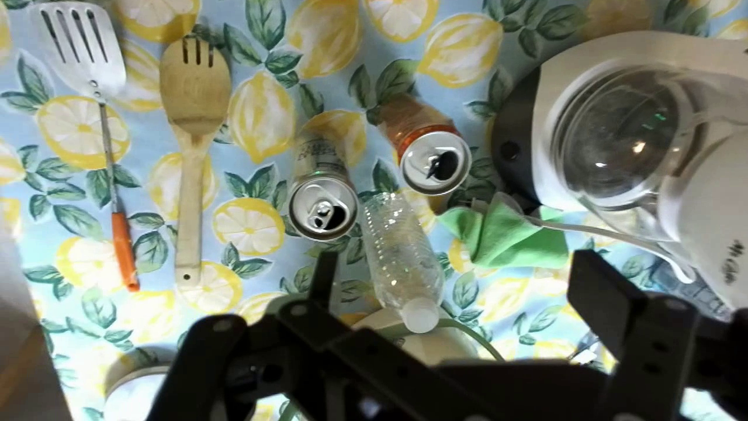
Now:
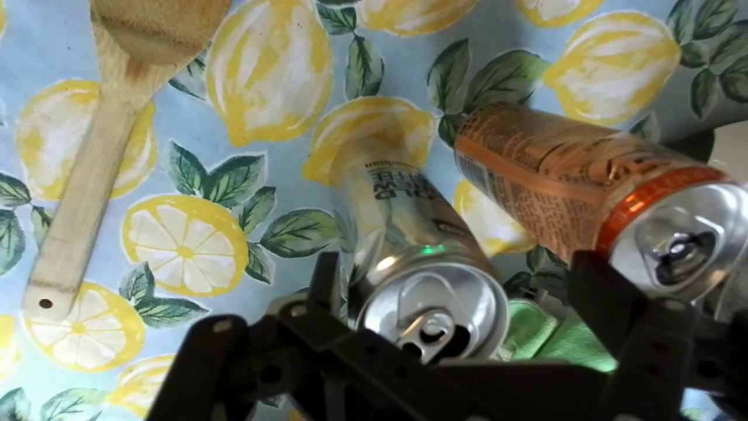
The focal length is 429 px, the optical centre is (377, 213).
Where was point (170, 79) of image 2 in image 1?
[214, 139]
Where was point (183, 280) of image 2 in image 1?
[253, 247]
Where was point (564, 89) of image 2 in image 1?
[435, 72]
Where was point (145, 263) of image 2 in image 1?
[230, 242]
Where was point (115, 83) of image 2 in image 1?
[188, 149]
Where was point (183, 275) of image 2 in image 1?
[252, 244]
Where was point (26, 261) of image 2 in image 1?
[170, 256]
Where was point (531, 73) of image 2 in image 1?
[410, 70]
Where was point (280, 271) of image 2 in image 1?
hidden
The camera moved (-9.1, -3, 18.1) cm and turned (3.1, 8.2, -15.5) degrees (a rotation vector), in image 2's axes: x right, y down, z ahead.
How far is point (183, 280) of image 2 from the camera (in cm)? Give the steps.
In image 1: (253, 247)
Lens distortion: small
With the camera's turn undone = (253, 247) rotated by (-3.1, -8.2, 15.5) degrees = (175, 228)
Parallax in y = 228 − 280 = -52 px
Pixels from centre = 228 − 213 = 15 px
Depth = (focal length × move down − pixels from centre × move ahead) ÷ parallax = (429 × (-3) − 15 × 18.1) ÷ (-52) = (-1287 − 271.5) ÷ (-52) = -1558.5 ÷ (-52) = 30.0 cm
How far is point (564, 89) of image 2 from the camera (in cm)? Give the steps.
In image 1: (435, 72)
Lens distortion: small
With the camera's turn undone = (435, 72) rotated by (-3.1, -8.2, 15.5) degrees = (405, 111)
Parallax in x = 405 − 564 = -159 px
Pixels from centre = 405 − 377 = 28 px
Depth = (focal length × move right − pixels from centre × move ahead) ÷ parallax = (429 × (-9.1) − 28 × 18.1) ÷ (-159) = (-3903.9 − 506.8) ÷ (-159) = -4410.7 ÷ (-159) = 27.7 cm
